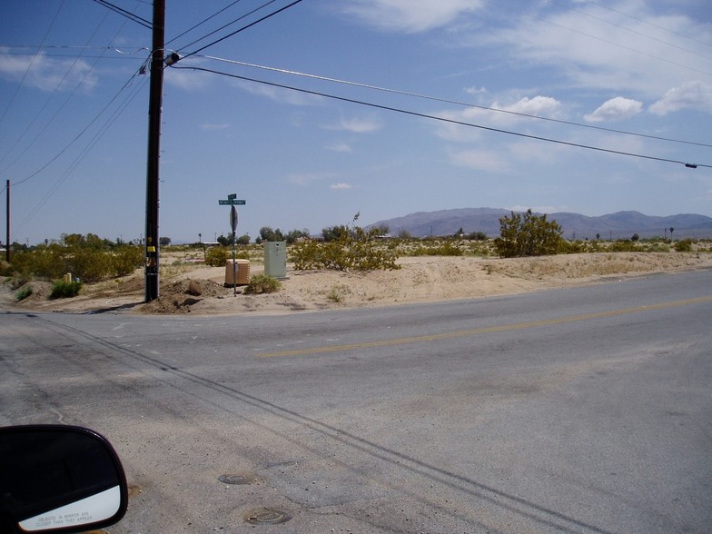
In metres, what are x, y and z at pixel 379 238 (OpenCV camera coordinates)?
(1.49, -1.84, 40.44)

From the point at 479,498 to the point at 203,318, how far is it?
13705 millimetres

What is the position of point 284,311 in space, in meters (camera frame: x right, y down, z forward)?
(-2.27, 1.40, 19.98)

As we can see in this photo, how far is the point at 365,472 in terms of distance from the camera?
5863mm

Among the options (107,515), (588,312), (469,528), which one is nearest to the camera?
(107,515)

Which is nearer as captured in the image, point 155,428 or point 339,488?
point 339,488

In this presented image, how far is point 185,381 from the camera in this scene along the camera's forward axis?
9.31m

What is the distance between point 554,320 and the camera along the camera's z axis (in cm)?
1659

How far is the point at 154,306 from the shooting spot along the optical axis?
20188 millimetres

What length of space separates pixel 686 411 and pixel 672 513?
353cm

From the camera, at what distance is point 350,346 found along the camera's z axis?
12.6 metres

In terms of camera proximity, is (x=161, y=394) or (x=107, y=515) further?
(x=161, y=394)

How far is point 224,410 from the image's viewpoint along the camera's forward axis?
25.6 ft

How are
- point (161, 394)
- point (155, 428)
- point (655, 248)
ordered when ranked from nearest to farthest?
point (155, 428) < point (161, 394) < point (655, 248)

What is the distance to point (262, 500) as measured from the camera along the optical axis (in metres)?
5.22

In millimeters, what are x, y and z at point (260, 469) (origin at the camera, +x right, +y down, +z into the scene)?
(-898, 1903, 5887)

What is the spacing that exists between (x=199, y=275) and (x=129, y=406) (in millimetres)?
22043

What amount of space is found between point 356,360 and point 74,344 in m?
5.89

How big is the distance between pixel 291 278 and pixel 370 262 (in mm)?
4597

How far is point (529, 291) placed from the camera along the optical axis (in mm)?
25703

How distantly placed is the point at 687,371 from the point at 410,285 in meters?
15.7

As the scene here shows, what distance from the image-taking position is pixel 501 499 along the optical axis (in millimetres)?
5332
